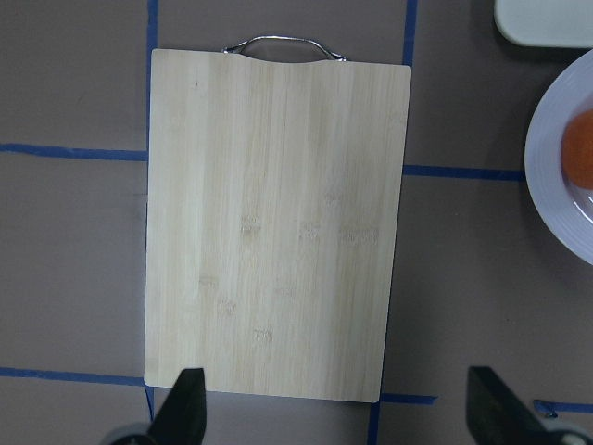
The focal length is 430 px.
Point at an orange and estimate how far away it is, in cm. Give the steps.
Location: (577, 139)
Opposite edges: (577, 116), (577, 184)
Span in pixels = 184 - 116 = 68 px
True span ≈ 6.1 cm
Distance from the camera = focal length · true span / span in pixels = 430 · 6.1 / 68 = 38.6 cm
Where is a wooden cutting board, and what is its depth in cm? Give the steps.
Location: (276, 158)
Opposite edges: (259, 393), (281, 63)
Span in pixels = √((281 - 259)² + (393 - 63)²) = 331 px
True span ≈ 32.8 cm
Distance from the camera = focal length · true span / span in pixels = 430 · 32.8 / 331 = 42.6 cm
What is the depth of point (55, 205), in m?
0.43
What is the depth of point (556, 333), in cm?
43.8
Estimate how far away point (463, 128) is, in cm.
41.3
